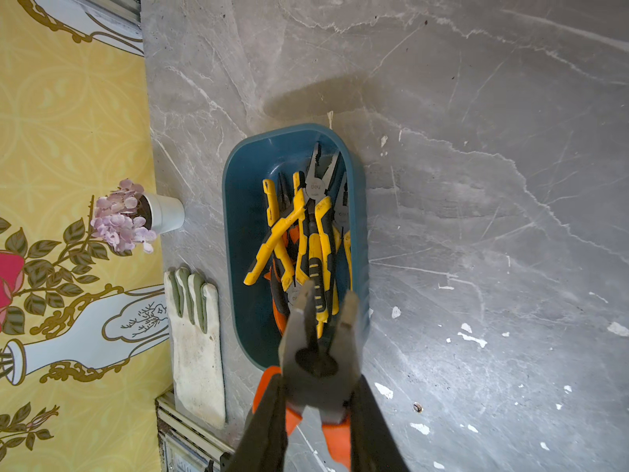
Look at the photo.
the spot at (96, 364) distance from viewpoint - 476 millimetres.
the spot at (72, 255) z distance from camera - 438 millimetres.
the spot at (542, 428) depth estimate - 231 millimetres.
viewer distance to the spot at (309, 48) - 304 millimetres.
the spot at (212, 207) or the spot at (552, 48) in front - The spot at (552, 48).
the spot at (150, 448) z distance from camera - 569 millimetres.
